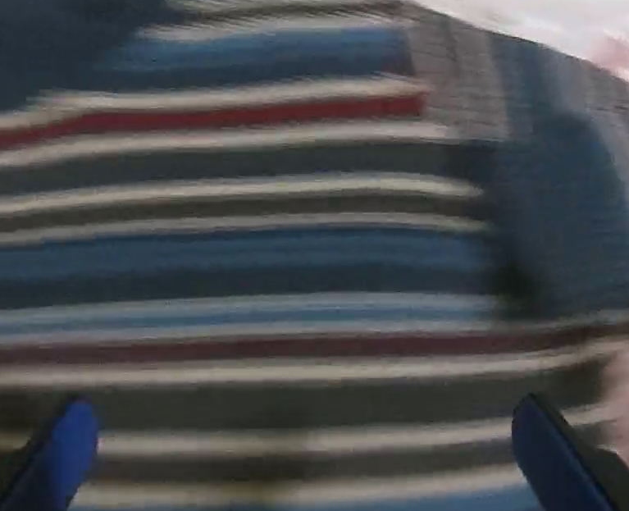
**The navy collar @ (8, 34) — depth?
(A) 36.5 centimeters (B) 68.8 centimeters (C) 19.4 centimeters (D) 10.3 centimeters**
(C)

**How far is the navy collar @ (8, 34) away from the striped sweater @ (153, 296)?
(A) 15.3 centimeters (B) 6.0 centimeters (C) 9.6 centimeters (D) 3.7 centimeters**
(A)

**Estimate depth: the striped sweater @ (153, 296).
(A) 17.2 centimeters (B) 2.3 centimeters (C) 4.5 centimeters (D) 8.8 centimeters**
(A)

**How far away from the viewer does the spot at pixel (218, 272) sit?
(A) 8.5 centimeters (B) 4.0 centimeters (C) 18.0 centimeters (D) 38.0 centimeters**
(C)

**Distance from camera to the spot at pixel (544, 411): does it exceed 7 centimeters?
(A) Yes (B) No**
(A)

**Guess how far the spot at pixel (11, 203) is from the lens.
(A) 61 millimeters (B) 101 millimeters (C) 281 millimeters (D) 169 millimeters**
(D)

